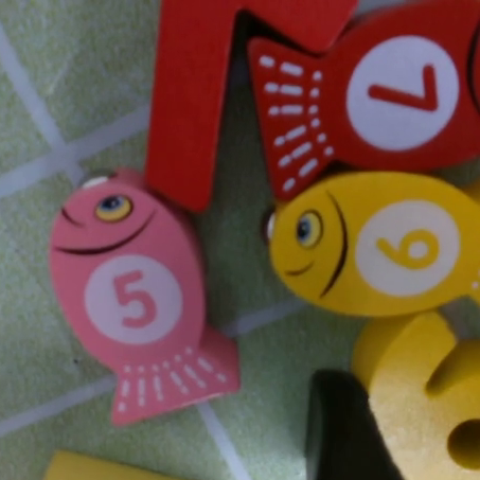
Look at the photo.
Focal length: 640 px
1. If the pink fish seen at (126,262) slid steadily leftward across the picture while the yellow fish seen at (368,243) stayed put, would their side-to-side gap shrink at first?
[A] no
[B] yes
A
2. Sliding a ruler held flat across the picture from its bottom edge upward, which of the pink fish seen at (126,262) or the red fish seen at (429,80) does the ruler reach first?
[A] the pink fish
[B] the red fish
A
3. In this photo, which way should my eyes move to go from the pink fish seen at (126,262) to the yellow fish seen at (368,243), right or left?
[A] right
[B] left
A
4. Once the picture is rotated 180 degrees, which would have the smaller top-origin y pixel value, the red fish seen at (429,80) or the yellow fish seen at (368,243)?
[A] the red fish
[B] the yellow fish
B
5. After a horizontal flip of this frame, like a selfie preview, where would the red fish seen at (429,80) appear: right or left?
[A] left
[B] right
A
